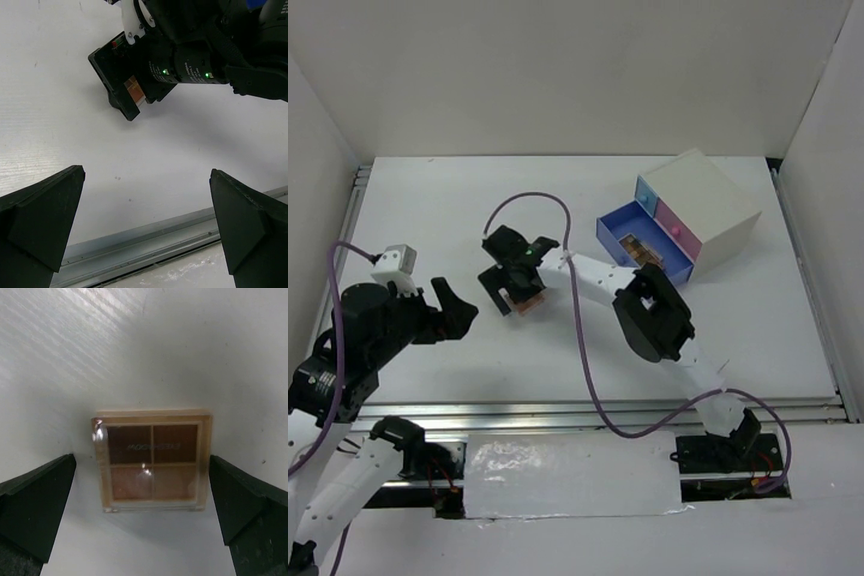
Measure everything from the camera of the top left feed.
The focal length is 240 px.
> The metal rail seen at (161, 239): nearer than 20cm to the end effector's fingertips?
No.
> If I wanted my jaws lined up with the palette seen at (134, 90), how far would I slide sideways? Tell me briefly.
About 2.3cm left, I think.
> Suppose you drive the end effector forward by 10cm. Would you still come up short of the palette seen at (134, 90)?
Yes.
